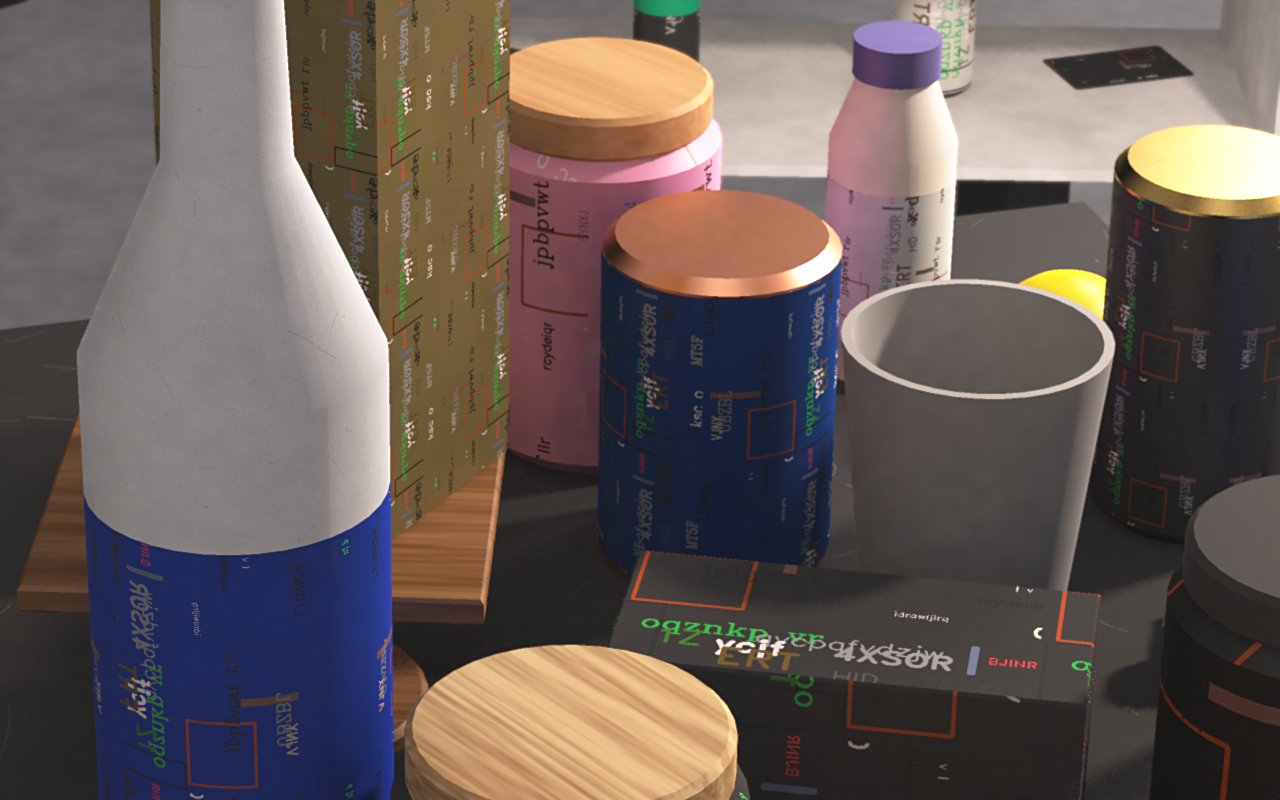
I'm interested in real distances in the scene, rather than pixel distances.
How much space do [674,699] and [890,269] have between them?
1.277ft

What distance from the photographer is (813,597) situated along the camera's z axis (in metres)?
1.115

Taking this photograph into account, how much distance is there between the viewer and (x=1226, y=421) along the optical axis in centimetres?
126.5

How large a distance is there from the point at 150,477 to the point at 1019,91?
1.697 meters

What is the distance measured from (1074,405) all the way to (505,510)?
0.767 ft

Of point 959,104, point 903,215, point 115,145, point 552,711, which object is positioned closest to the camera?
point 552,711

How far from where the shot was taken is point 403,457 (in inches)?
44.14

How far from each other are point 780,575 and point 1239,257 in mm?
206

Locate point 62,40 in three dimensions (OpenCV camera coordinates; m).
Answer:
(-0.571, -0.356, 3.970)

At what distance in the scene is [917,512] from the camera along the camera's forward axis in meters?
1.157

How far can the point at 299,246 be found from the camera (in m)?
0.955

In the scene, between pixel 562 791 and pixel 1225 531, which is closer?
pixel 562 791

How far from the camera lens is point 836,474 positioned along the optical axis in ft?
4.361

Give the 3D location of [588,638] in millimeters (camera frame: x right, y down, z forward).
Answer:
(-16, 73, 1230)

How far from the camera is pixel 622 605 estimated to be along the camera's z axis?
1110 millimetres

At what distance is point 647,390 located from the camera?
1.225 meters

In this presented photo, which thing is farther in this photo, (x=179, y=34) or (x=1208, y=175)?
(x=1208, y=175)

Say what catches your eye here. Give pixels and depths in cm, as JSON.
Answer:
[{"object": "can", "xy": [717, 379], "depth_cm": 121.5}, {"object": "cup", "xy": [972, 451], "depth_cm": 114.0}]
